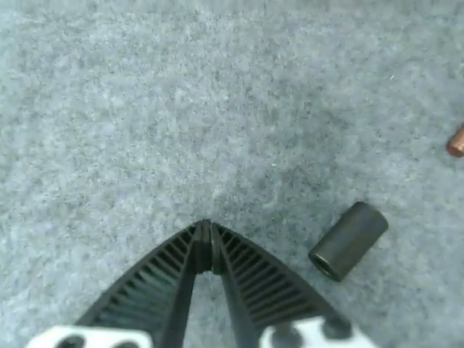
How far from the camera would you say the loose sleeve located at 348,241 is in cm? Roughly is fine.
14
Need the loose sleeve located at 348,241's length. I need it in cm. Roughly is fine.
4
